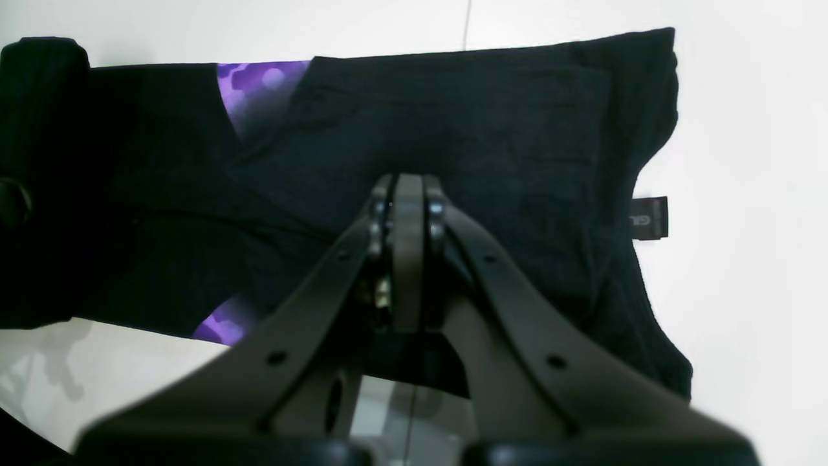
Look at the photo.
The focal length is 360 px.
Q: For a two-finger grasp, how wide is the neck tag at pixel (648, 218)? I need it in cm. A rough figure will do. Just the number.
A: 2
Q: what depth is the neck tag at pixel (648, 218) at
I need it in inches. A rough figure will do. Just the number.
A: 7
